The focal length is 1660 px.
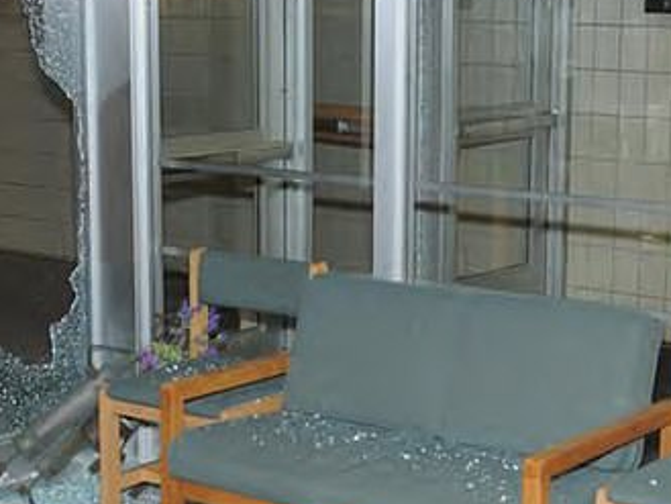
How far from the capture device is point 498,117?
198 inches

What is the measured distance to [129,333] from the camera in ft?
18.6

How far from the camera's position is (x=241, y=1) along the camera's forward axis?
5.41 m

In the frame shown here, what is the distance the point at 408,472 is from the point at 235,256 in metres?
1.31

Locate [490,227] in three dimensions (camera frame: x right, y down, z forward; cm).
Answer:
(45, -7, 487)

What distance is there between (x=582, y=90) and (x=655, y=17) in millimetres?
424

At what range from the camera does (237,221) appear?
5.46m

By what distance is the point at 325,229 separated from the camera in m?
5.24

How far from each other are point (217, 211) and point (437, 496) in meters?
1.81

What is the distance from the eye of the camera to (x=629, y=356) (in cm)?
421

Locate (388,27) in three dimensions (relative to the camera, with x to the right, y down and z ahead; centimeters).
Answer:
(16, -66, 492)

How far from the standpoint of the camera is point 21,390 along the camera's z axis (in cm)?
548

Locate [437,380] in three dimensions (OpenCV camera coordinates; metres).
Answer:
(0.28, 0.35, 4.48)

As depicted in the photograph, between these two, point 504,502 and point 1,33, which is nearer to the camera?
point 504,502

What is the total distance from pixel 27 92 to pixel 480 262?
167cm

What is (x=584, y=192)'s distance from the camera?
480cm

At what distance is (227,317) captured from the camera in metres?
5.37

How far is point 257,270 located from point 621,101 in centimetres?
122

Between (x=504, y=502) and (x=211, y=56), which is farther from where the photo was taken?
(x=211, y=56)

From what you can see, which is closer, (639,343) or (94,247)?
(639,343)

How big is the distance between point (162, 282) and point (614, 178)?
1.66 m
